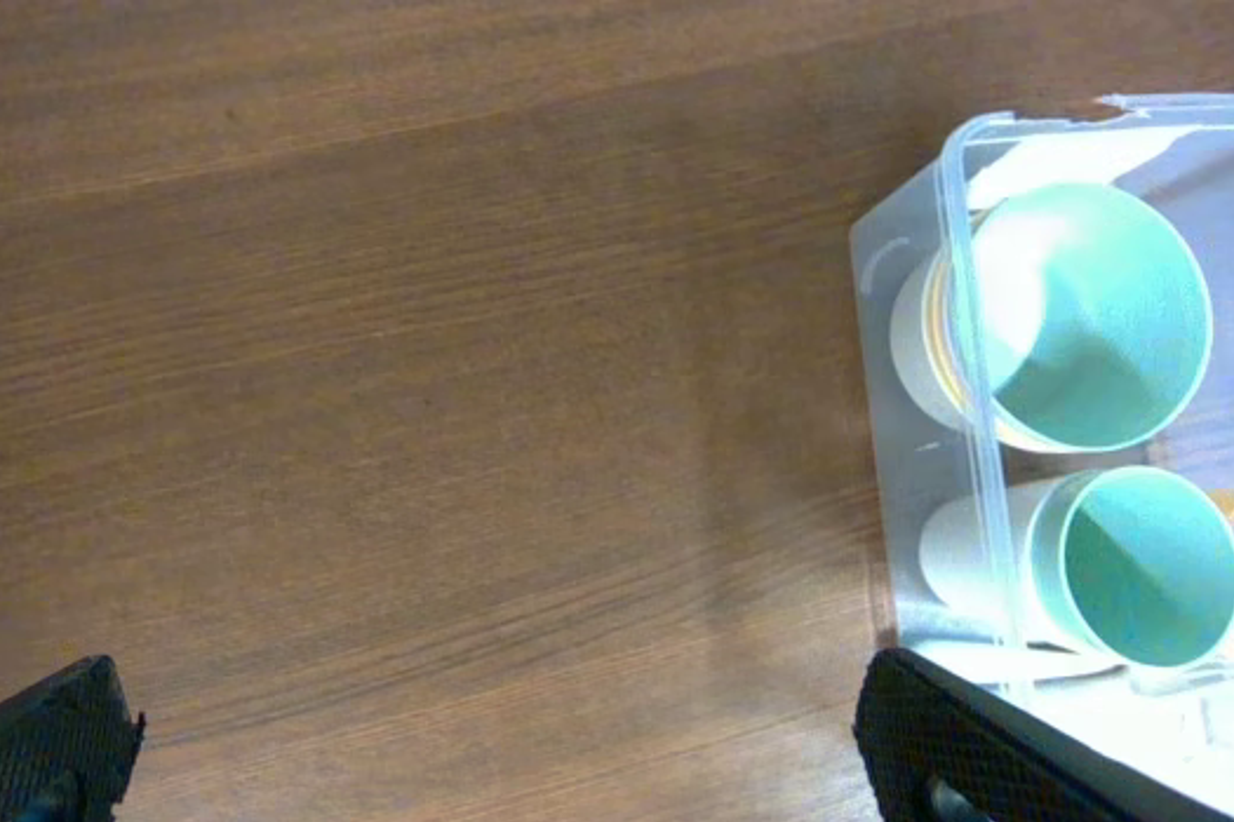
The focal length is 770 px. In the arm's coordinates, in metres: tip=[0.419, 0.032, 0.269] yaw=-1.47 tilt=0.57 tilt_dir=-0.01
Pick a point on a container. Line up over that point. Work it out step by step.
Container: pixel (1167, 151)
Spot straight below the gripper: (463, 557)
Error right in the picture: about 0.310 m
Error up in the picture: about 0.183 m
Picture right, in the arm's axes = (cos(yaw), sin(yaw)) = (cos(-1.47), sin(-1.47)) = (0.101, -0.995)
Picture up, in the arm's axes = (-sin(yaw), cos(yaw)) = (0.995, 0.101)
Move = error right * picture right + error up * picture up = 0.310 * (0.101, -0.995) + 0.183 * (0.995, 0.101) = (0.213, -0.290) m
New position = tip + move = (0.419, 0.032) + (0.213, -0.290) = (0.632, -0.258) m
Length of the move = sqrt(0.213^2 + (-0.290)^2) = 0.360 m
Lined up to begin with (within 0.02 m)? 0.360 >= 0.02, so no
